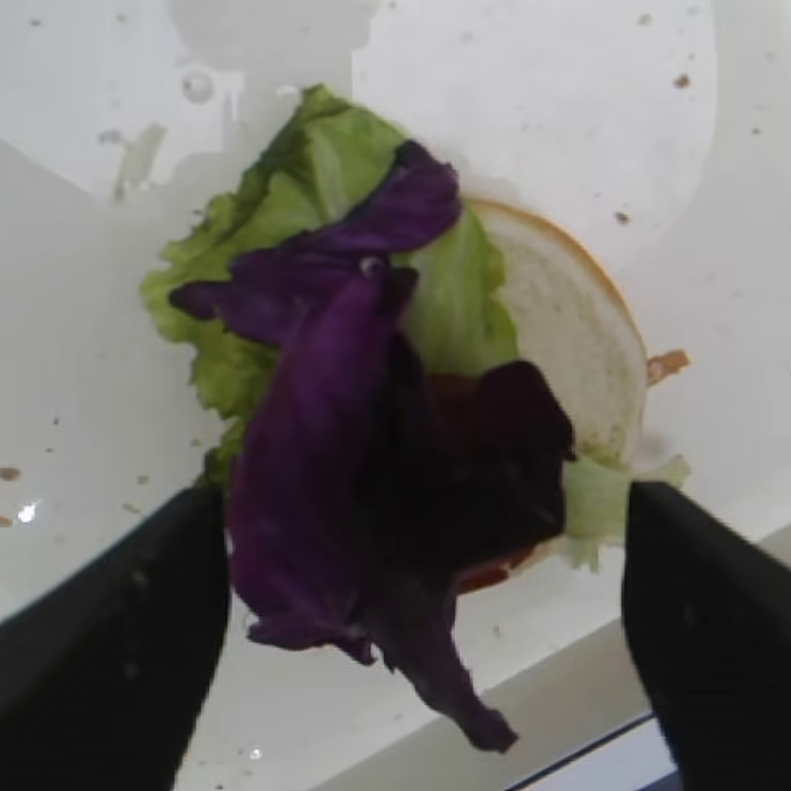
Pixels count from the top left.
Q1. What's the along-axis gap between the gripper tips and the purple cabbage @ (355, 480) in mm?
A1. 12 mm

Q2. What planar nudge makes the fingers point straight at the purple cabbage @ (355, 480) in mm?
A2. 12 mm to the left, 4 mm up

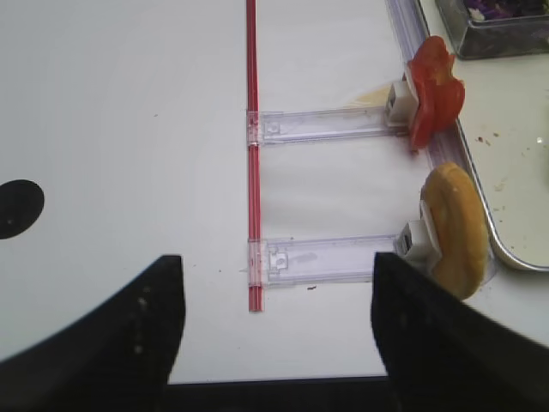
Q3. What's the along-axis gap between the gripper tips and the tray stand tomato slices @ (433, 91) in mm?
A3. 267 mm

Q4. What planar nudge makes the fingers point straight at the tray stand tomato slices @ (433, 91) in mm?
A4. 139 mm to the right, 13 mm up

